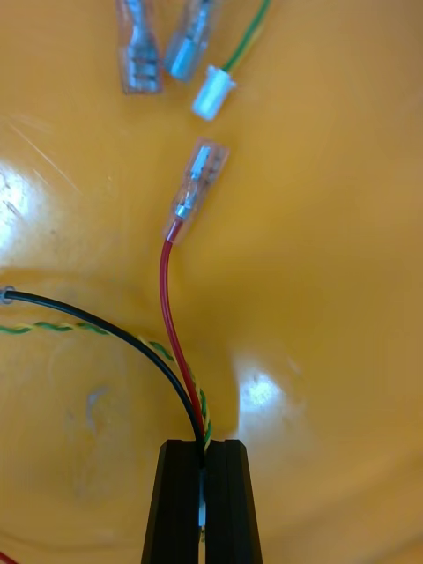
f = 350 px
The point at x=134, y=140 sits 7.5 centimetres from the camera.
The point at x=40, y=74 sits 7.0 centimetres from the camera.
The point at x=270, y=403 sits 10.6 centimetres from the camera.
The point at x=56, y=55 sits 6.9 centimetres from the camera.
The point at x=16, y=524 sits 13.2 centimetres from the camera.
The point at x=252, y=183 sits 7.9 centimetres from the camera.
The camera is separated from the point at x=371, y=258 by 8.7 centimetres.
